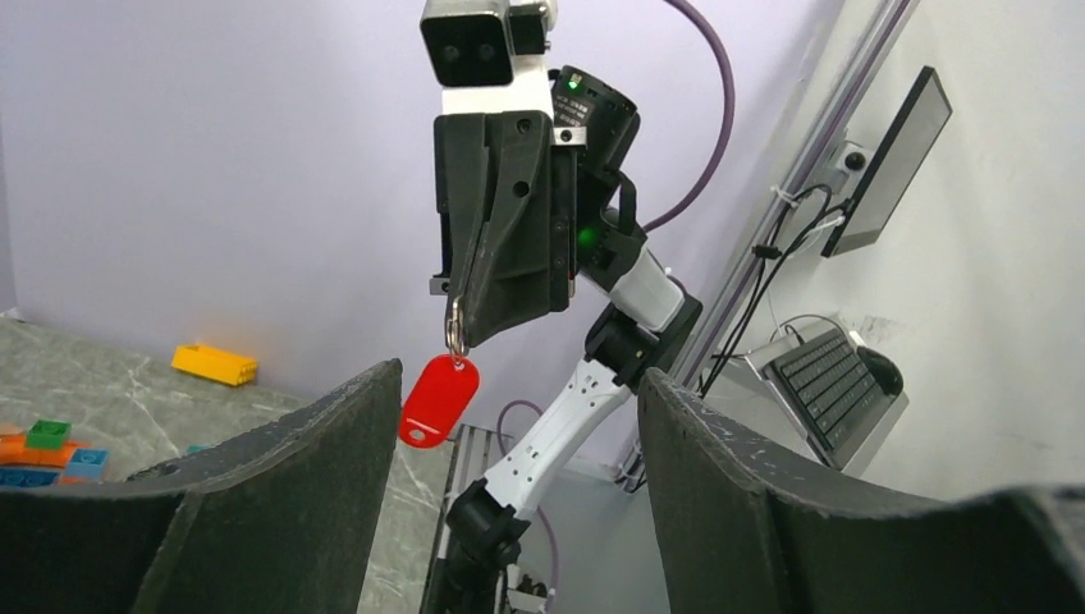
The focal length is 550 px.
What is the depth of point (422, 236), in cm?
79.9
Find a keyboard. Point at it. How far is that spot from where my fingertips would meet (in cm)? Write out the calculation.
Where the fingertips would meet: at (518, 375), depth ≈ 14.9 cm
Keyboard: at (827, 383), depth ≈ 74.3 cm
Forward = object depth - fingertip depth = 74.3 - 14.9 = 59.4 cm
Right of the fingertips ≈ 39.3 cm
Down from the fingertips ≈ 8.1 cm
Straight-line distance = √(forward² + right² + down²) = √(59.4² + 39.3² + 8.1²) = 71.7 cm
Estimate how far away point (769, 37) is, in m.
0.729
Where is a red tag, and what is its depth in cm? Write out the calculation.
Position in the image: (445, 386)
Edges: (411, 444), (463, 358)
Size in the image = √((463 - 411)² + (444 - 358)²) = 100 px
Real size ≈ 3.9 cm
Distance from the camera = focal length · real size / size in the image = 550 · 3.9 / 100 = 21.4 cm
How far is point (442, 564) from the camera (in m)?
0.693
